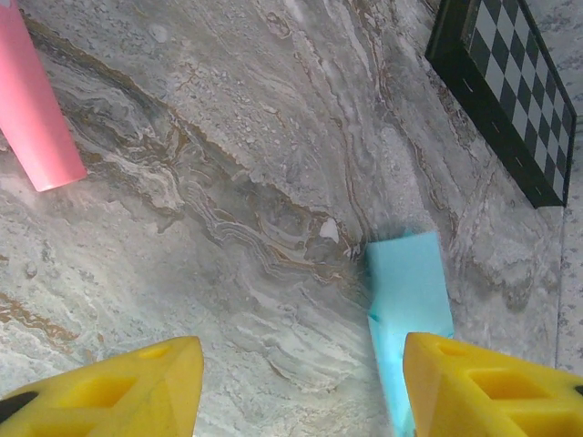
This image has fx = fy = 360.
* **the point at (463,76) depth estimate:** 0.392 meters
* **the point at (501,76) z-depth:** 0.417 meters
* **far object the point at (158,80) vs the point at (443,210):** The point at (443,210)
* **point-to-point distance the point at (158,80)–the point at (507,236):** 0.498 meters
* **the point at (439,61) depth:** 0.386 meters
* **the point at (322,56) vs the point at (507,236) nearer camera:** The point at (322,56)
